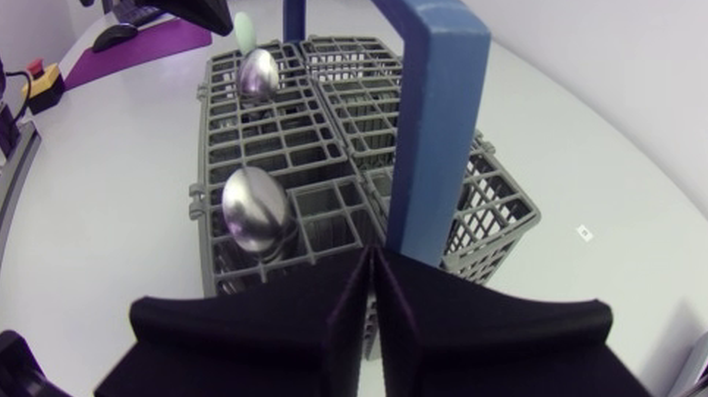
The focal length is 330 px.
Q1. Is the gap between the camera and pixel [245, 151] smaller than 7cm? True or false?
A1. False

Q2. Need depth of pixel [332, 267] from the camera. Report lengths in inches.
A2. 3in

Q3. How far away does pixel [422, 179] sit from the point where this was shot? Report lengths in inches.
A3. 3in

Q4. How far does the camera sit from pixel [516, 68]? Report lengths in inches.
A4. 21in

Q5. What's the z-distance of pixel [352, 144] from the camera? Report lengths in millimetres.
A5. 162mm

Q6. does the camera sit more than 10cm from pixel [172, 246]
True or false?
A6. True

